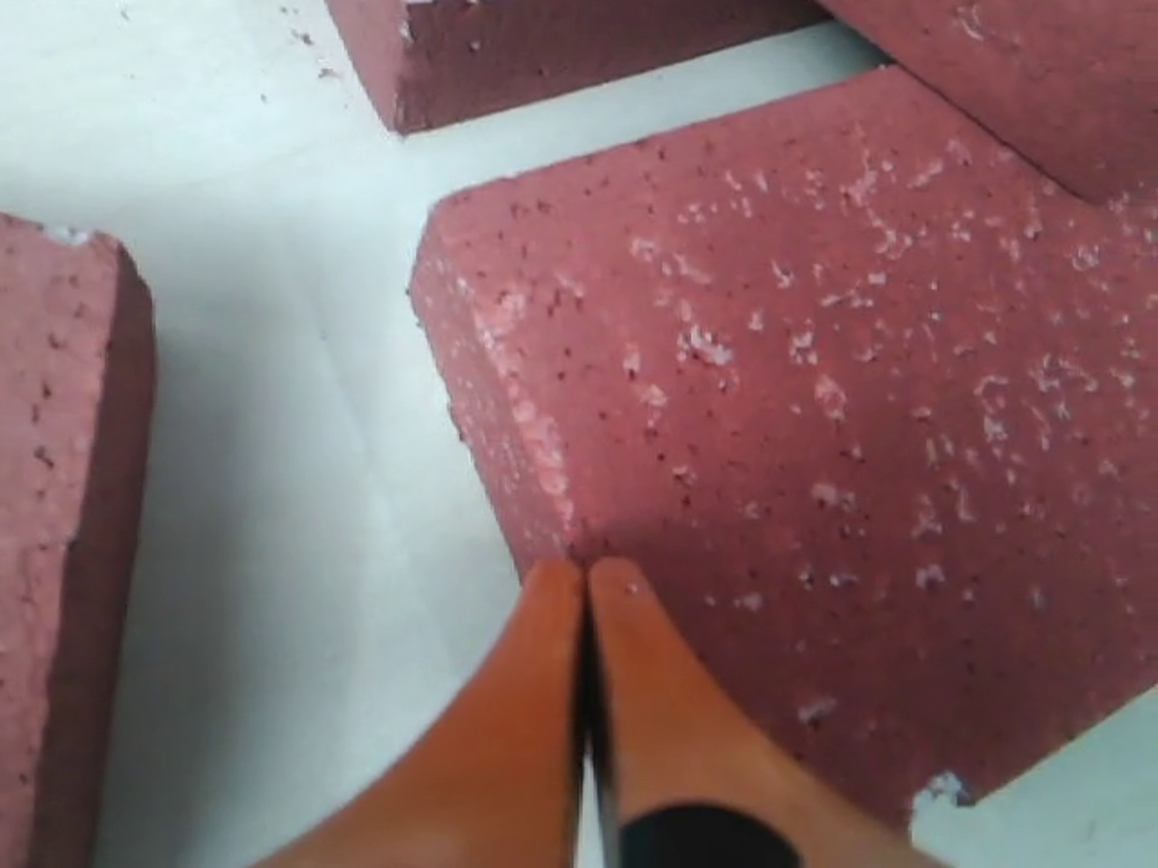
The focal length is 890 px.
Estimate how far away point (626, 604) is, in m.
0.101
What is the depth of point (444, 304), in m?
0.149
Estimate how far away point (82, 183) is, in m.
0.169
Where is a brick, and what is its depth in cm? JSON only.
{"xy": [802, 353], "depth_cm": 14.4}
